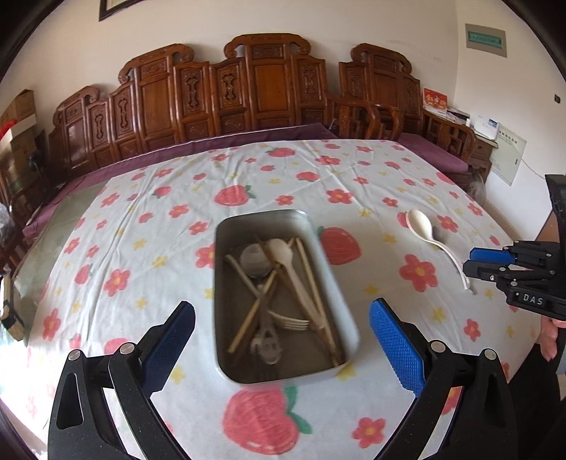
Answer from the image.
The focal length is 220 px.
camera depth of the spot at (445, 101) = 1.13 meters
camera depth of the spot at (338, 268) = 0.29 meters
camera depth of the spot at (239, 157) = 0.57 meters
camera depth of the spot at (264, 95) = 1.07 meters
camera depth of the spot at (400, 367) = 0.07 meters
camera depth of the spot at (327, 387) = 0.18 meters
